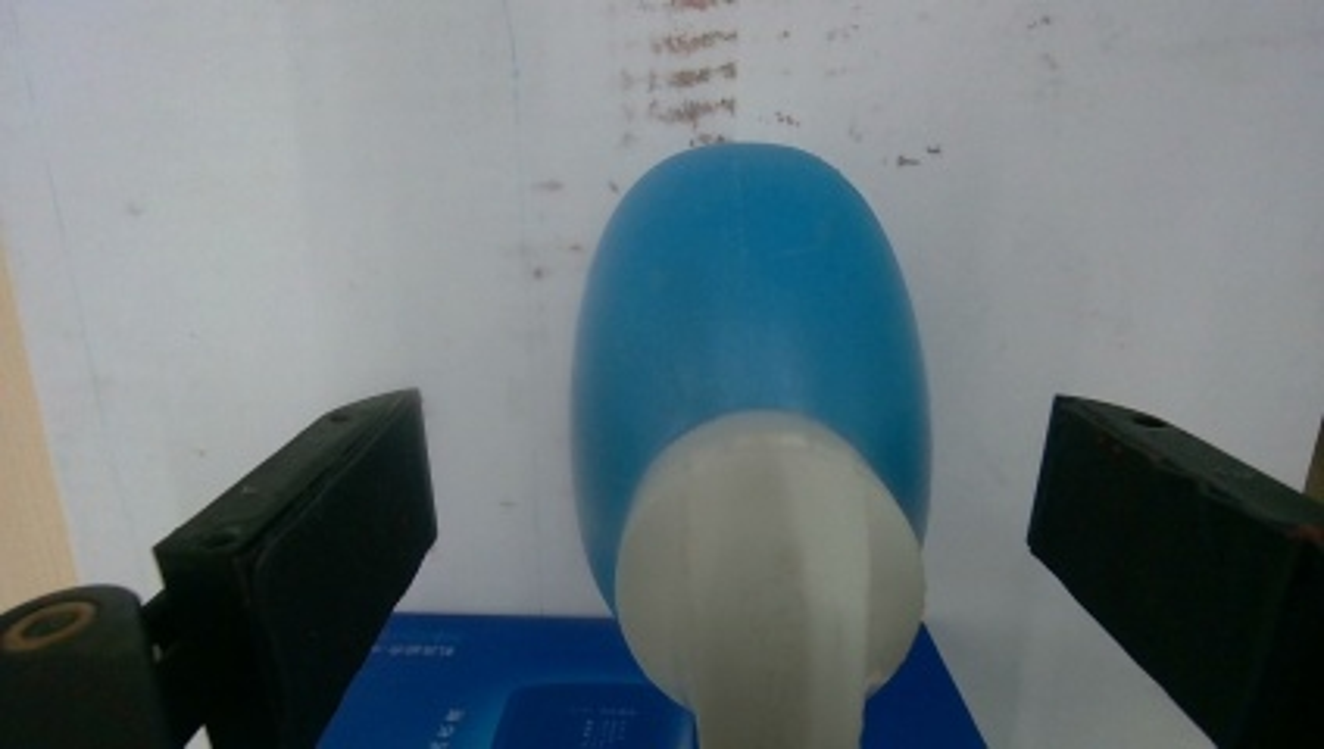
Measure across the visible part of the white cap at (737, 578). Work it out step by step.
Actual size ≈ 3.2 cm
Edges: (616, 578), (922, 578)
Size in pixels = 922 - 616 = 306 px
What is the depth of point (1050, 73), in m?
0.23
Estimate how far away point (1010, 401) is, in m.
0.25
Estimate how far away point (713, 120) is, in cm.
23.3
